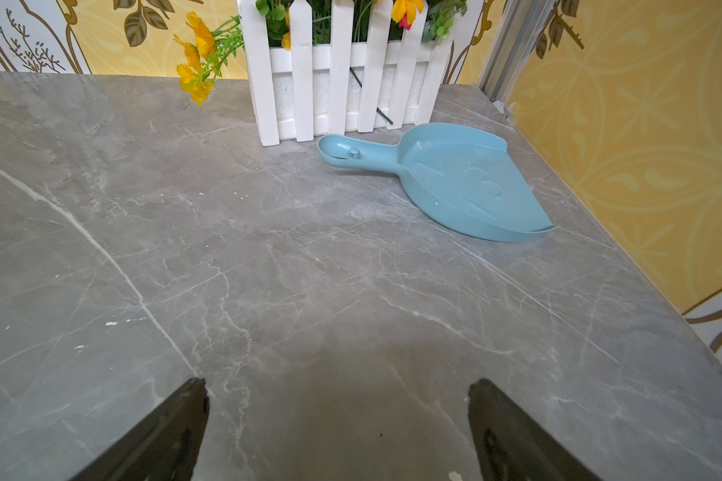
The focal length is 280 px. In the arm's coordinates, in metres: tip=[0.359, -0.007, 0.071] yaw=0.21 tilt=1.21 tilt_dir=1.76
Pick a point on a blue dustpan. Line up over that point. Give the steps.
Blue dustpan: pixel (461, 178)
Where the gripper would land: (326, 433)
Offset right in the picture ≈ 0.127 m
Offset up in the picture ≈ 0.197 m
Picture right, in the arm's axes = (cos(yaw), sin(yaw)) = (cos(0.21), sin(0.21)) = (0.978, 0.208)
Picture up, in the arm's axes = (-sin(yaw), cos(yaw)) = (-0.208, 0.978)
Move = offset right * picture right + offset up * picture up = 0.127 * (0.978, 0.208) + 0.197 * (-0.208, 0.978) = (0.083, 0.219) m
New position = tip + move = (0.359, -0.007) + (0.083, 0.219) = (0.442, 0.212) m
Distance to move = sqrt(0.083^2 + 0.219^2) = 0.234 m
Lined up already (within 0.02 m)? 0.234 >= 0.02, so no
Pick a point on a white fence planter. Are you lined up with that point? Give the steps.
White fence planter: pixel (310, 99)
Where the gripper would land: (326, 433)
Offset right in the picture ≈ -0.025 m
Offset up in the picture ≈ 0.252 m
Picture right, in the arm's axes = (cos(yaw), sin(yaw)) = (cos(0.21), sin(0.21)) = (0.978, 0.208)
Picture up, in the arm's axes = (-sin(yaw), cos(yaw)) = (-0.208, 0.978)
Move = offset right * picture right + offset up * picture up = -0.025 * (0.978, 0.208) + 0.252 * (-0.208, 0.978) = (-0.077, 0.241) m
New position = tip + move = (0.359, -0.007) + (-0.077, 0.241) = (0.282, 0.234) m
Distance to move = sqrt((-0.077)^2 + 0.241^2) = 0.253 m
Lined up (within 0.02 m)? 0.253 >= 0.02, so no
